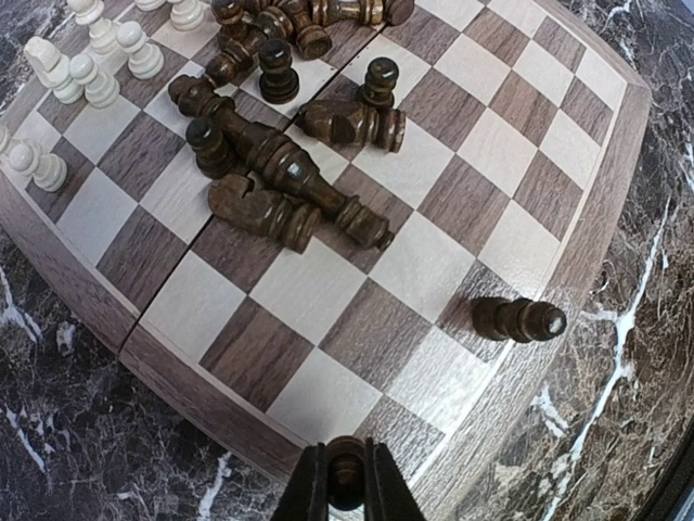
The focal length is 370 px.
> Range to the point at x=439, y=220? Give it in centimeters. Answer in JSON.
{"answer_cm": 13.6}
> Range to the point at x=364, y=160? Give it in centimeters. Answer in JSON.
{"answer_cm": 13.6}
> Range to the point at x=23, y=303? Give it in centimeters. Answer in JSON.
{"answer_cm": 14.4}
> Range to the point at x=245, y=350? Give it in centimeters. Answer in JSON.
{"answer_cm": 12.5}
